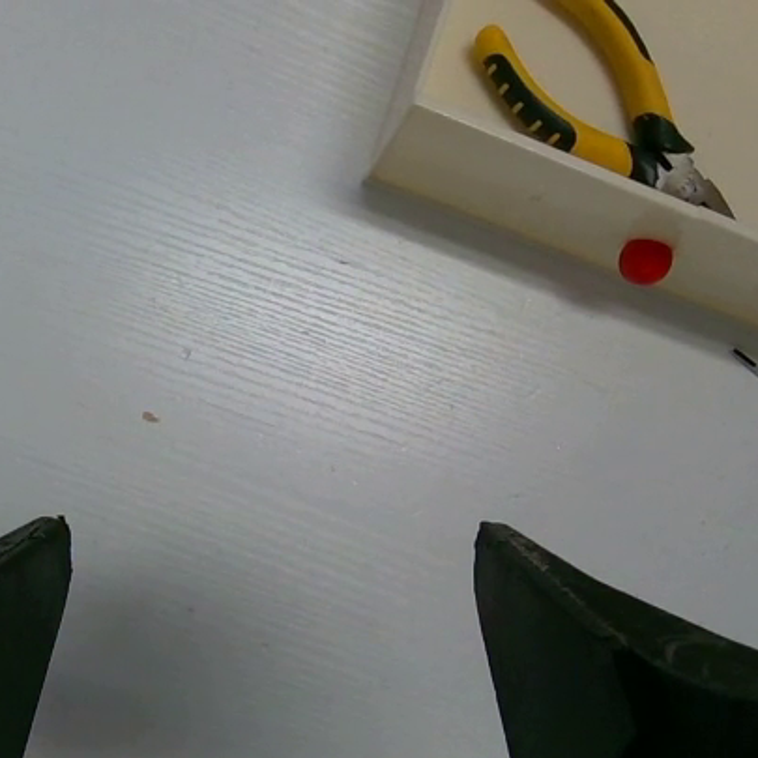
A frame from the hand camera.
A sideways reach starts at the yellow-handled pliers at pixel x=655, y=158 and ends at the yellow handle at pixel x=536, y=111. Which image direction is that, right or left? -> left
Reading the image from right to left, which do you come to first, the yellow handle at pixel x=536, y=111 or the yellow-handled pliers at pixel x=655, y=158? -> the yellow-handled pliers
